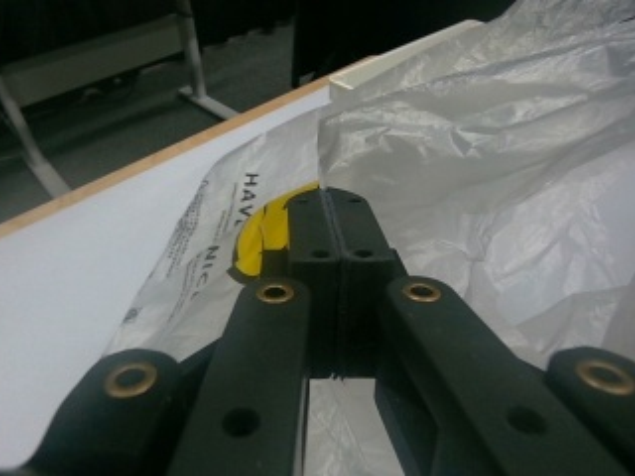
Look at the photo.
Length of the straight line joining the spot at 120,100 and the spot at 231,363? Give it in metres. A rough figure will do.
Roughly 2.30 meters
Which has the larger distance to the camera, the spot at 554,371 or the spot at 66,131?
The spot at 66,131
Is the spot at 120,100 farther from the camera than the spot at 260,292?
Yes
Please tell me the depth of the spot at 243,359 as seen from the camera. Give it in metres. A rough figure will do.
Roughly 0.06 meters
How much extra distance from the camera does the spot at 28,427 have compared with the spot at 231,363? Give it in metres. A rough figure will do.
Roughly 0.22 meters
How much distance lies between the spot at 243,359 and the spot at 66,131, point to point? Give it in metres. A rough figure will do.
Roughly 2.12 meters
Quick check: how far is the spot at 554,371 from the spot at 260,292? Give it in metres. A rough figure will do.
Roughly 0.05 meters
